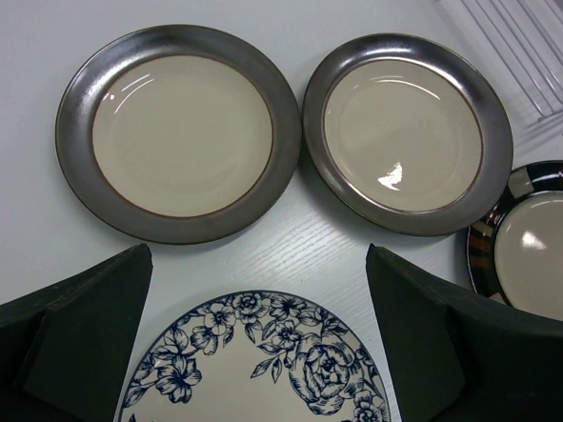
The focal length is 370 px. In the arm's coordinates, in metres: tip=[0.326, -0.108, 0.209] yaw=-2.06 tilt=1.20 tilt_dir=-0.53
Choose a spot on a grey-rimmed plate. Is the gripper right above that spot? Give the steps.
Grey-rimmed plate: at (400, 50)
Spot straight below the gripper: (244, 298)
Error right in the picture ≈ 0.164 m
Error up in the picture ≈ 0.263 m
Picture right, in the arm's axes = (cos(yaw), sin(yaw)) = (cos(-2.06), sin(-2.06)) = (-0.470, -0.883)
Picture up, in the arm's axes = (-sin(yaw), cos(yaw)) = (0.883, -0.470)
Move = error right × picture right + error up × picture up = 0.164 × (-0.470, -0.883) + 0.263 × (0.883, -0.470) = (0.155, -0.268) m
Target = tip + move = (0.326, -0.108) + (0.155, -0.268) = (0.481, -0.376) m
Distance to move = √(0.155² + (-0.268)²) = 0.310 m
Lined up (within 0.02 m)? 0.310 ≥ 0.02, so no
